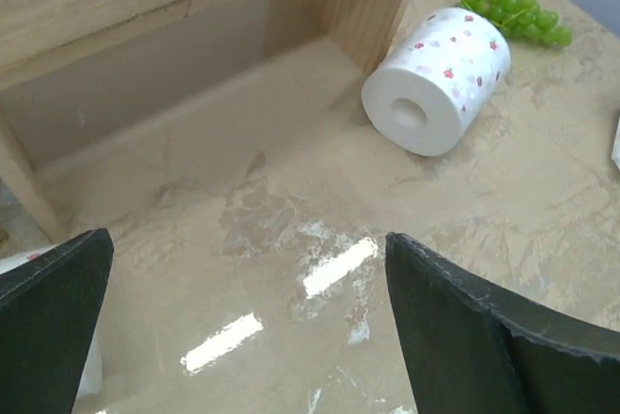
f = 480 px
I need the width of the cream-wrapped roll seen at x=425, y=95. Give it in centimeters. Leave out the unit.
9.9

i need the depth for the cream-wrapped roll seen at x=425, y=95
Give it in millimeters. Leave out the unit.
448

